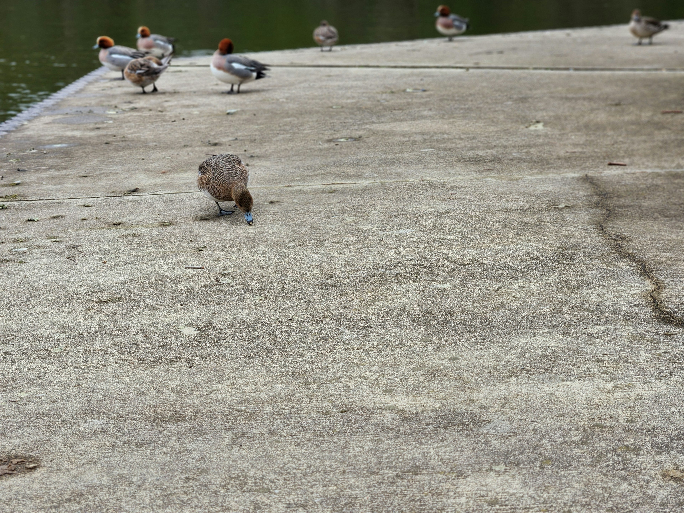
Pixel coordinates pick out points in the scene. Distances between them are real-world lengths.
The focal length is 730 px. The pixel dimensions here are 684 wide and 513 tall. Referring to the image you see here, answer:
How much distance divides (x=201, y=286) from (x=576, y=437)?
7.33 ft

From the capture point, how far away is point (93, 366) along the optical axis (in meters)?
3.28

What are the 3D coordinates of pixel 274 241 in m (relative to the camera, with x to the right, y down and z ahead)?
(-0.44, -0.10, 4.80)

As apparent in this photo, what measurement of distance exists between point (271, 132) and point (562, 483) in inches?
242

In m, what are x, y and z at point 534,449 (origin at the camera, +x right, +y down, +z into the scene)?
(0.70, 0.70, 2.64)

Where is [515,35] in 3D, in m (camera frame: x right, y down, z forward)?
(4.22, -5.37, 17.75)

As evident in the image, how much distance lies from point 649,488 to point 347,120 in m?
6.57

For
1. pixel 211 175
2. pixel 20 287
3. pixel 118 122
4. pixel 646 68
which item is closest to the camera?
pixel 20 287

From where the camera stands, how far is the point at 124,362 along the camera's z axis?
10.8ft

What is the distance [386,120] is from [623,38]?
34.5 feet

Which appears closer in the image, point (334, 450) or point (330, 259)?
point (334, 450)

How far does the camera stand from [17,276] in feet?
14.1

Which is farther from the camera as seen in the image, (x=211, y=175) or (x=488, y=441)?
(x=211, y=175)

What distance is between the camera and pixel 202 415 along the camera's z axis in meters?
2.90

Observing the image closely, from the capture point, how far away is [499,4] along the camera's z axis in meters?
38.2

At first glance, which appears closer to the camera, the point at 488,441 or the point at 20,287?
the point at 488,441

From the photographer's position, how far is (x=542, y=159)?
21.7ft

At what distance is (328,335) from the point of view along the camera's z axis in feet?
11.5

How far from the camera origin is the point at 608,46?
1469cm

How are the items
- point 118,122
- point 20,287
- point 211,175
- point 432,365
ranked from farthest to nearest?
point 118,122 → point 211,175 → point 20,287 → point 432,365

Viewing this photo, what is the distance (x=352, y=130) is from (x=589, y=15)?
2702cm

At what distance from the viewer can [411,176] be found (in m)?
6.19

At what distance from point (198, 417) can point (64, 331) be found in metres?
1.11
